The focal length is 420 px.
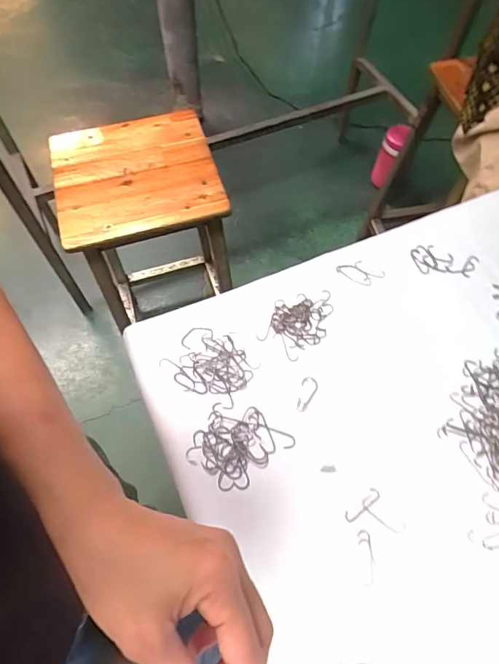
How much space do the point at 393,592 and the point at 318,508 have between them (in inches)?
3.43

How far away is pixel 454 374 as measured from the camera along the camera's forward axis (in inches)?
17.71

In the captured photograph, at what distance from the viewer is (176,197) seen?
777mm

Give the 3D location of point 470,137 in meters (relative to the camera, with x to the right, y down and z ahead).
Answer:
(0.505, -0.446, 0.983)

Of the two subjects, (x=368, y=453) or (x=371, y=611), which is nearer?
(x=371, y=611)

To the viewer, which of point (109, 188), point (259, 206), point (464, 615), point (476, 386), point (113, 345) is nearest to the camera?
point (464, 615)

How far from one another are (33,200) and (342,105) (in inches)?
38.91

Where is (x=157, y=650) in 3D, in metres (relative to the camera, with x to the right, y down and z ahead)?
(-0.041, 0.143, 0.189)

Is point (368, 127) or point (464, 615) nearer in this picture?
point (464, 615)

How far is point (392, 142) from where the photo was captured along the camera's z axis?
1.488 m

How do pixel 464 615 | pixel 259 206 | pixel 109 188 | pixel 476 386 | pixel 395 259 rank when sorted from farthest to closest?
pixel 259 206, pixel 109 188, pixel 395 259, pixel 476 386, pixel 464 615

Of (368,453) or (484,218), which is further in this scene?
(484,218)

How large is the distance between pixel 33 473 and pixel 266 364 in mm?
270

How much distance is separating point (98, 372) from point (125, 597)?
3.773 feet

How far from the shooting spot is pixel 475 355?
460mm

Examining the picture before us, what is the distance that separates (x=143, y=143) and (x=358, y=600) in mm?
823

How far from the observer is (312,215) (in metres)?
1.617

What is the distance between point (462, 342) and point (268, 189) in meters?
1.261

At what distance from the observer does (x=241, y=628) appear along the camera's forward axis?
0.634ft

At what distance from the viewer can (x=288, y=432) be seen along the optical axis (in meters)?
0.416

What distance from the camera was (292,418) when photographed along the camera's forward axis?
0.421 metres

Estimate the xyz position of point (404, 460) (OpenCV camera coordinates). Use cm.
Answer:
(14.9, 12.3, 40.9)

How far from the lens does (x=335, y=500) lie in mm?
388
